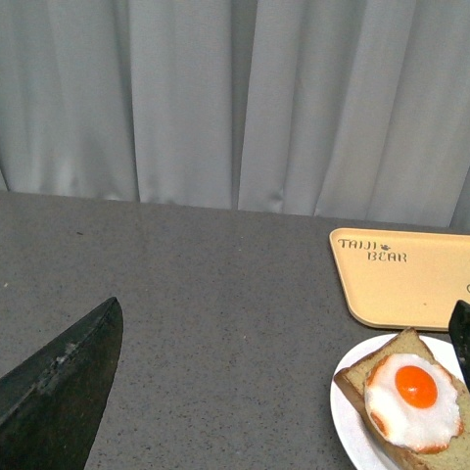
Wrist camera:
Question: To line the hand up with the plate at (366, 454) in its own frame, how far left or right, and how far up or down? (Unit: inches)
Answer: Move the gripper 3.7 in to the right and 10.4 in down.

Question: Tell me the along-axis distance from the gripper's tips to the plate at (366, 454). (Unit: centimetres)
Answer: Around 12.1 cm to go.

